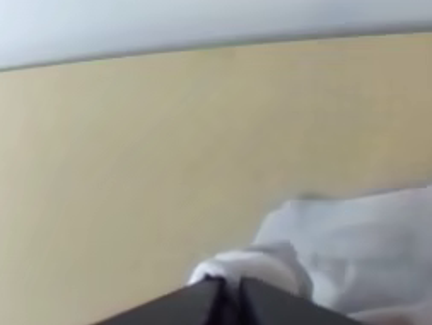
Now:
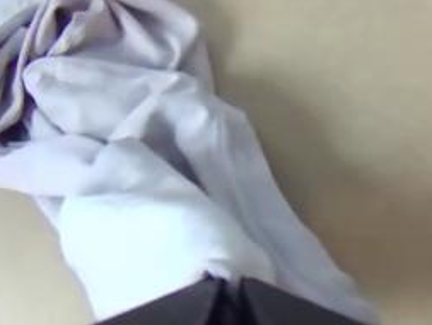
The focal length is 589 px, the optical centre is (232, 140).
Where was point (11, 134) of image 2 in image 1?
out of view
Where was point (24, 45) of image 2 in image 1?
out of view
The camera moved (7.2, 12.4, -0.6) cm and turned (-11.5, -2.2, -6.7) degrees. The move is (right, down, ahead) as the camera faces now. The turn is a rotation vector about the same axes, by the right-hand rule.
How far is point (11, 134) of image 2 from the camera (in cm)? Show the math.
Same point in image 1: out of view, so can't triangulate
Estimated depth ≈ 41.5 cm
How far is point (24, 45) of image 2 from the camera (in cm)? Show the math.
Same point in image 1: out of view, so can't triangulate
Estimated depth ≈ 39.9 cm
